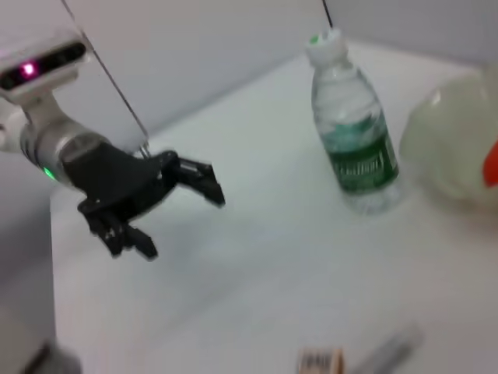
Q1. How far should the jaws open to grab the bottle @ (350, 121)? Reply in plain English.
A1. 0.057 m

Q2. Let me know the length of the bottle @ (350, 121). Reply in plain English.
A2. Roughly 0.175 m.

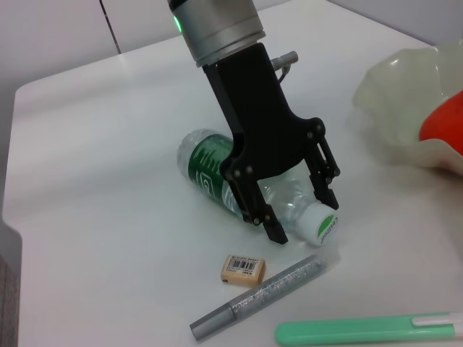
Q3. How far should the jaws open to grab the eraser? Reply in plain English.
A3. 0.023 m

Q4. Let me know the length of the eraser. Reply in plain English.
A4. Roughly 0.033 m.

